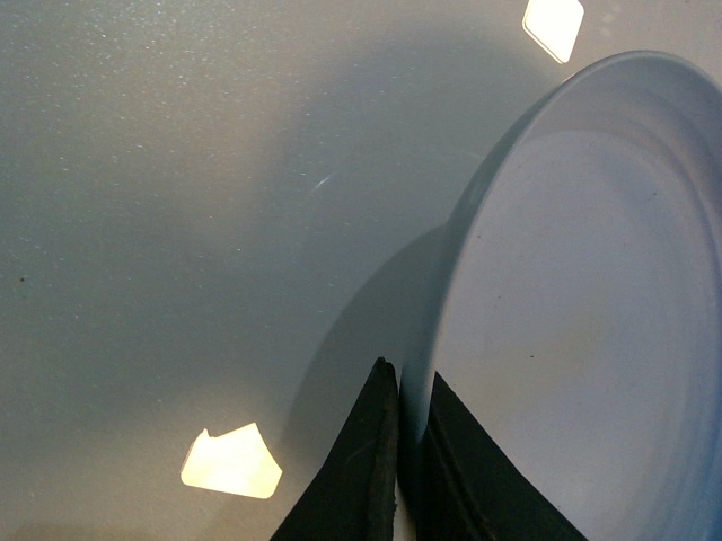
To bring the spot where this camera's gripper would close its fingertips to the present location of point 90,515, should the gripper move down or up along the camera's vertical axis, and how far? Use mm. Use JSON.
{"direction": "down", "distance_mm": 37}

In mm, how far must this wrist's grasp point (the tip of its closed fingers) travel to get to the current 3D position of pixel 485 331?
34

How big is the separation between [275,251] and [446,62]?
9.6cm

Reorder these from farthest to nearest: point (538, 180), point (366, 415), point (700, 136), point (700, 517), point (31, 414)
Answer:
point (700, 517), point (700, 136), point (538, 180), point (31, 414), point (366, 415)

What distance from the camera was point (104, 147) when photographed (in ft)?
0.369

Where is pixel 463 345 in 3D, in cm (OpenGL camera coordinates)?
(2.7, -1.8, -12.0)

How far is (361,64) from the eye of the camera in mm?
147

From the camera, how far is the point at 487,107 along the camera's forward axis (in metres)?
0.173

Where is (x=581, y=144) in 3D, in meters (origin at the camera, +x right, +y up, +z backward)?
(0.068, 0.041, -0.138)

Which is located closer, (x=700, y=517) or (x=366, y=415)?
(x=366, y=415)

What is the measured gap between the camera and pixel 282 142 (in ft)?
0.437

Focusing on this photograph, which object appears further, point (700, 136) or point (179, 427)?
point (700, 136)

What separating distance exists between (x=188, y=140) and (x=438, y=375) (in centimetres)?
9.0

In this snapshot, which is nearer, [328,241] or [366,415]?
[366,415]

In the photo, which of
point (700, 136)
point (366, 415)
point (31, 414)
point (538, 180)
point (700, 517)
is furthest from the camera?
point (700, 517)

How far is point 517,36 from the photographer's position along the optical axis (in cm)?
18.3

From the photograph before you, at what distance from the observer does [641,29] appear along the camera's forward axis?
222 millimetres

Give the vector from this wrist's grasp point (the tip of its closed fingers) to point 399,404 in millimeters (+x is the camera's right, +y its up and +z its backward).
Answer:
(-2, -2, 19)

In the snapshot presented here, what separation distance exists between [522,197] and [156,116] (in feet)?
0.336

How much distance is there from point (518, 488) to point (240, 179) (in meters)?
0.102

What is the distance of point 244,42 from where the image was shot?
5.11 inches

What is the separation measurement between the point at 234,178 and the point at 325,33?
0.189ft

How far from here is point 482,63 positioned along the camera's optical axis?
173mm

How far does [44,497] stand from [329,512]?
85 millimetres

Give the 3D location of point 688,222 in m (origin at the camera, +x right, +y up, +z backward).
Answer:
(0.128, 0.021, -0.174)

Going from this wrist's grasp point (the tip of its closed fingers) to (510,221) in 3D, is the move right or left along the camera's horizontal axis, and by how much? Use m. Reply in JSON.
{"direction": "right", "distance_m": 0.033}

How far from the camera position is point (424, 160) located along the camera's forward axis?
0.515 ft
